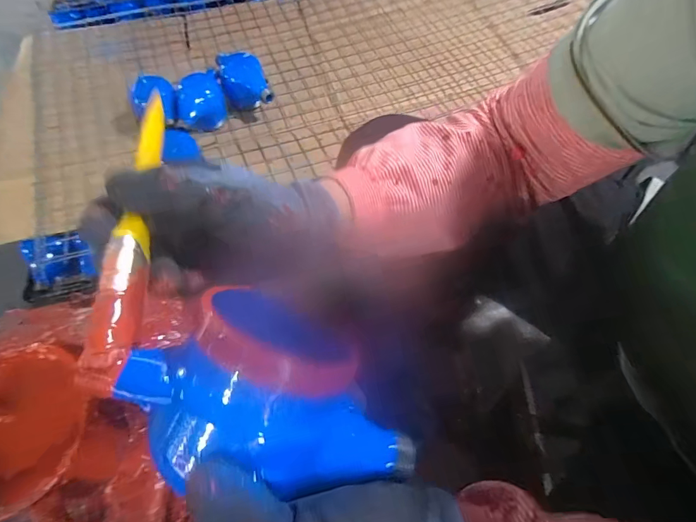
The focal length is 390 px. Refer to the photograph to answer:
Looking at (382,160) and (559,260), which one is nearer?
(382,160)

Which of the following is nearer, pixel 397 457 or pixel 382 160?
pixel 397 457

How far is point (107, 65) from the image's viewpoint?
0.81 metres

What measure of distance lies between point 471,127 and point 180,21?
88.6 cm

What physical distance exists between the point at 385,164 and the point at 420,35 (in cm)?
73.6

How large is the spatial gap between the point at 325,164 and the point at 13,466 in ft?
1.85

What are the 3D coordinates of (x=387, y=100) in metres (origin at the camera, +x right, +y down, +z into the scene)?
(0.077, -0.315, 0.775)

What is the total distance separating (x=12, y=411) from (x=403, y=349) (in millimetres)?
558

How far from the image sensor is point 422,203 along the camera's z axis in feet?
0.93

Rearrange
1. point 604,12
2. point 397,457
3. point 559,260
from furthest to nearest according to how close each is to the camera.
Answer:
point 559,260
point 604,12
point 397,457

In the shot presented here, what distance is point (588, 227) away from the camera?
1.300 feet

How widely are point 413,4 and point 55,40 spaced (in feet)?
2.70

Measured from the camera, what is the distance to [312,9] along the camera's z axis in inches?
36.42

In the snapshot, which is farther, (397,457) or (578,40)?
(578,40)

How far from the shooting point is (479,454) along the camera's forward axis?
641 millimetres

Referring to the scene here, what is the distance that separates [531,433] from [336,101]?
69.3 centimetres

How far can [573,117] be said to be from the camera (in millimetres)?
284

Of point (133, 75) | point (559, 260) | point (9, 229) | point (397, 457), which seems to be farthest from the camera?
point (133, 75)

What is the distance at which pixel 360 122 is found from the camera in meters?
0.75

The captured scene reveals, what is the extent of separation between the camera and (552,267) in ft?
1.34

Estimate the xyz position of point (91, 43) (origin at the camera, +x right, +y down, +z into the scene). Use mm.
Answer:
(-580, -494, 847)

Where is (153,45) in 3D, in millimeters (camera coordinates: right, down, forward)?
(-437, -485, 848)

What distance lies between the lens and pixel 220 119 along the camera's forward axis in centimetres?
72.7
